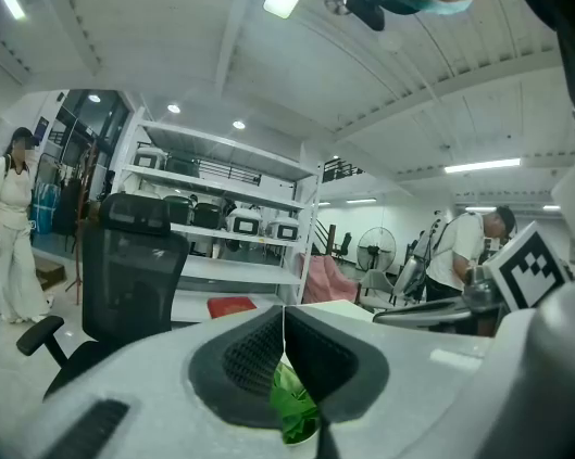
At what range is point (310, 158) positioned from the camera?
2.53 metres

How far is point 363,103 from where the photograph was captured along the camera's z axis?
1.78 m

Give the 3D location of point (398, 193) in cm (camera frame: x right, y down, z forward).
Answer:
(358.4, -114.7, 468.3)

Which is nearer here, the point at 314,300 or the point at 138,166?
the point at 138,166

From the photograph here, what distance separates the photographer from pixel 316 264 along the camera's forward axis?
2.41 meters

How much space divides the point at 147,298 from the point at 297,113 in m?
2.87

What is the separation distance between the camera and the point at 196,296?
5.731 feet

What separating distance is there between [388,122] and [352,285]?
228.8cm

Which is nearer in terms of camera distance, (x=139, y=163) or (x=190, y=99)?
(x=139, y=163)

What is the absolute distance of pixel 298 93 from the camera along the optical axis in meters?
1.84

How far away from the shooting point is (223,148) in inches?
57.92

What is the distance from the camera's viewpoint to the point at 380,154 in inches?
117.54

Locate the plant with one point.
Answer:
(294, 409)

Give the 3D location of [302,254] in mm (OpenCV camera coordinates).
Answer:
(212, 348, 2257)

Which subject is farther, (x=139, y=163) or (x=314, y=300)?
(x=314, y=300)

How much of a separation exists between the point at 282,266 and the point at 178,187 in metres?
1.68

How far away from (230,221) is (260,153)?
742mm

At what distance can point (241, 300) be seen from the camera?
0.65 metres
